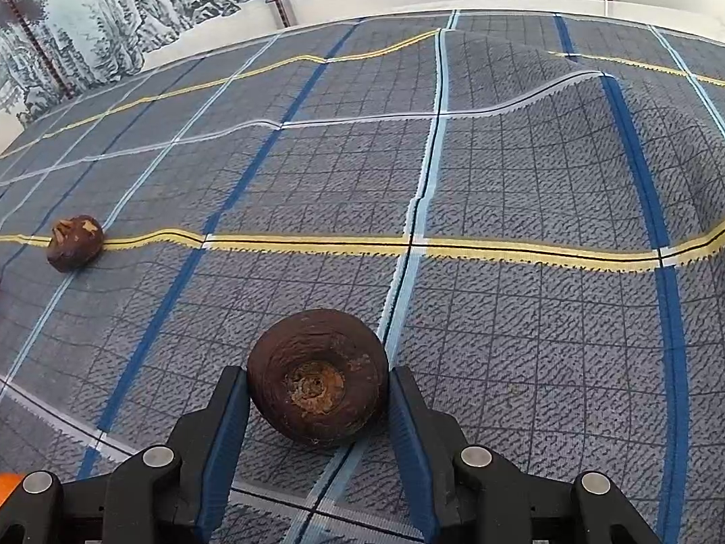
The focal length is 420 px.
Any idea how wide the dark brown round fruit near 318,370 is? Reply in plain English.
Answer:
About 1.5 inches across.
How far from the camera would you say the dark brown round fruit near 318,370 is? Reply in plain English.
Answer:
I'd estimate 4.4 inches.
